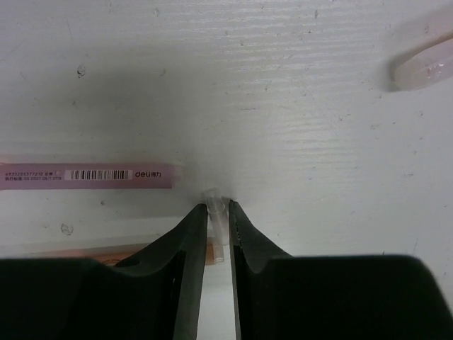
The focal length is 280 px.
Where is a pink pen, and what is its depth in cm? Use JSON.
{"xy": [16, 176], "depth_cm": 11.9}
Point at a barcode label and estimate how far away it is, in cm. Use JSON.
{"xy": [71, 175], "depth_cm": 12.2}
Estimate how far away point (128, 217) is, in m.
0.146
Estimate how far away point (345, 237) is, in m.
0.174
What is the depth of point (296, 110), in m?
0.128
